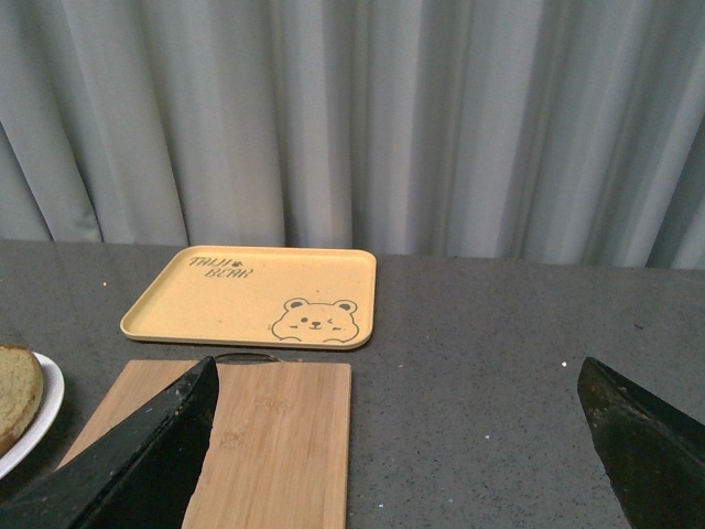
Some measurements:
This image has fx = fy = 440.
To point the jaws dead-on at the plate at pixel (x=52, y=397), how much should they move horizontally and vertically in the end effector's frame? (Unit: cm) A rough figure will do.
left by 29, down by 24
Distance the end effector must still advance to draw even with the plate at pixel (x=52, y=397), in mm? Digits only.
215
